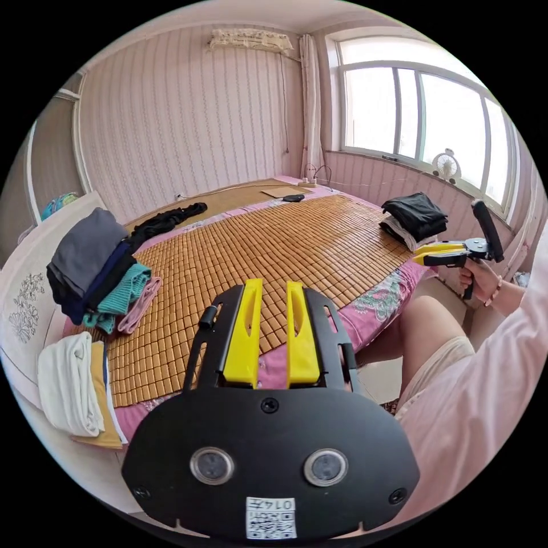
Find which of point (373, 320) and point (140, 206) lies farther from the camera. Probably point (140, 206).
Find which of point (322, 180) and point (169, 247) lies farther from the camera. Probably point (322, 180).
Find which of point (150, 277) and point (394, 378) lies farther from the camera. Probably point (394, 378).
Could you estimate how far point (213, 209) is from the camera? Maybe 110.8 centimetres.
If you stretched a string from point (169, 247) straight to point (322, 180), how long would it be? approx 208.4 centimetres
